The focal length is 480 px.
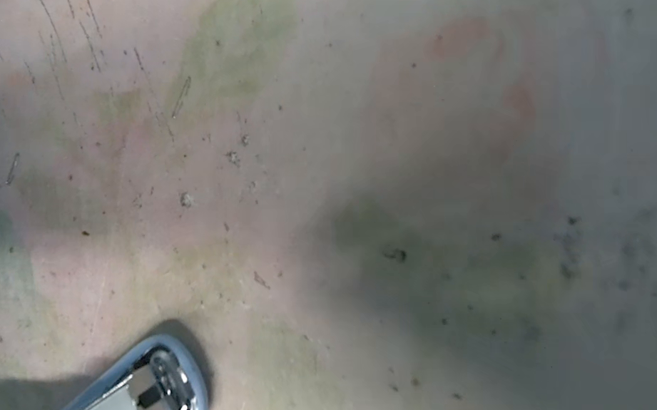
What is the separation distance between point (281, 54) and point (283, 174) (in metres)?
0.030

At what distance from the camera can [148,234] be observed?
14.4 cm

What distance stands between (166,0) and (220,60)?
0.089 feet

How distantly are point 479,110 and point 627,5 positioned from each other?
1.27 inches

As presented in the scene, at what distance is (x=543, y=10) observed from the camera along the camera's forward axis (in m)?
0.113

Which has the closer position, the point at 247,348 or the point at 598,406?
the point at 598,406

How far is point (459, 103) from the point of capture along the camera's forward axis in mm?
119

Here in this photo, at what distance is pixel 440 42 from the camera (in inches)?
4.68

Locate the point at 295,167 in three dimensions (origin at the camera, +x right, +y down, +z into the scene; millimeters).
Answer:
(-10, -10, 130)

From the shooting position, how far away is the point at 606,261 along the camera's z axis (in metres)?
0.114

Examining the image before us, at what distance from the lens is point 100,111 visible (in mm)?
147

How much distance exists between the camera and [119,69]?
5.66 inches

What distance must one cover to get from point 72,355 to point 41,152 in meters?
0.067

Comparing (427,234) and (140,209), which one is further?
(140,209)

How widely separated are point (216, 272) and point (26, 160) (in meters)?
0.085

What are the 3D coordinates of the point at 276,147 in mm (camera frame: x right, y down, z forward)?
(-15, -15, 131)

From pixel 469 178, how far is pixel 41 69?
142 mm

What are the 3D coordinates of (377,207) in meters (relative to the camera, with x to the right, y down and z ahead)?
(0.011, 0.000, 0.125)

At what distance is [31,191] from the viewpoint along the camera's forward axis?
0.157m

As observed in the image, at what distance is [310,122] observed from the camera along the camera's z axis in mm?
128
